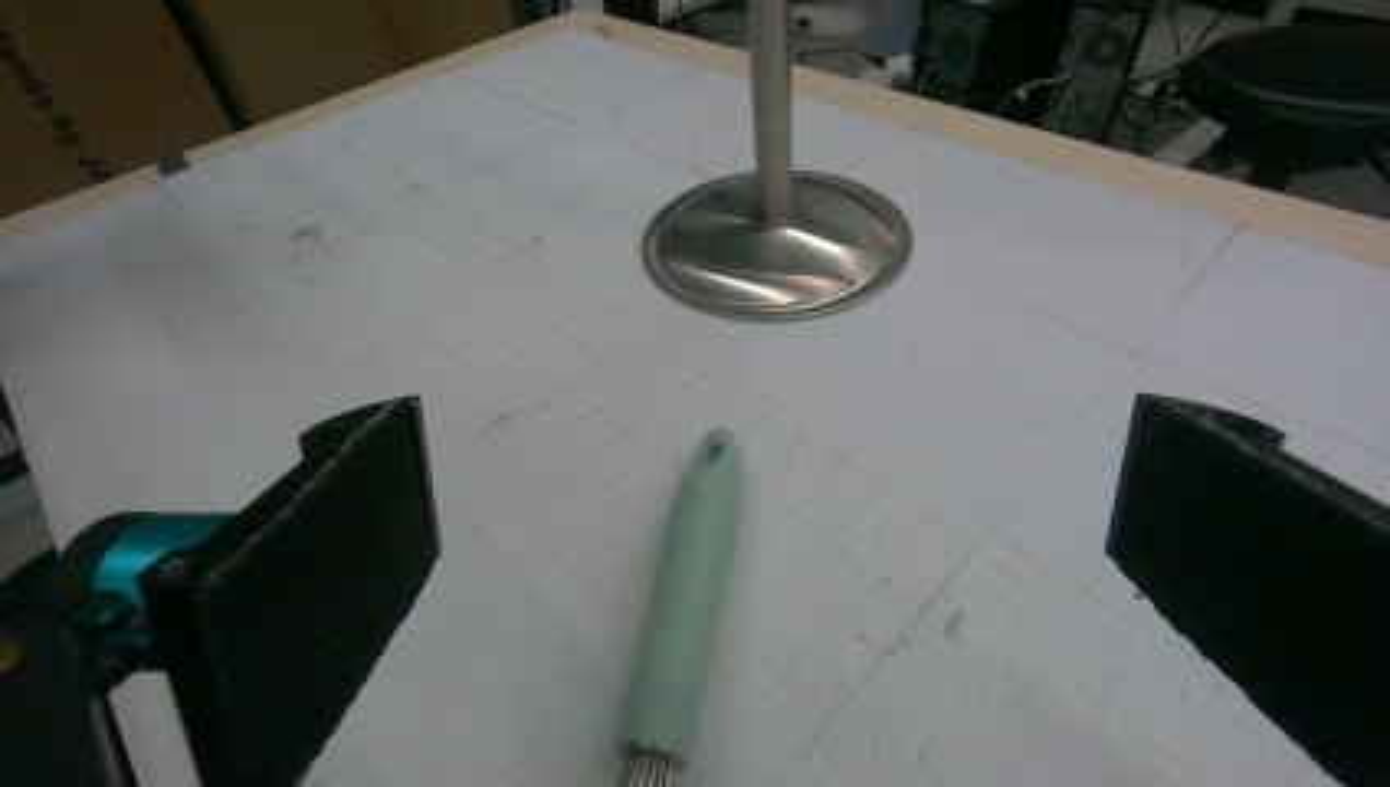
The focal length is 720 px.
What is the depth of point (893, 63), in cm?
217.3
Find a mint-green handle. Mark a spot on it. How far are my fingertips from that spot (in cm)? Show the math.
Where the fingertips would meet: pixel (750, 434), depth ≈ 11.2 cm
Mint-green handle: pixel (703, 526), depth ≈ 23.7 cm
Ahead = object depth - fingertip depth = 23.7 - 11.2 = 12.5 cm
Right of the fingertips ≈ -0.6 cm
Down from the fingertips ≈ 3.8 cm
Total distance = sqrt(ahead^2 + right^2 + down^2) = sqrt(12.5^2 + (-0.6)^2 + 3.8^2) = 13.1 cm
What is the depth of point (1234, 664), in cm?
7.4
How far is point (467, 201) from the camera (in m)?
0.46
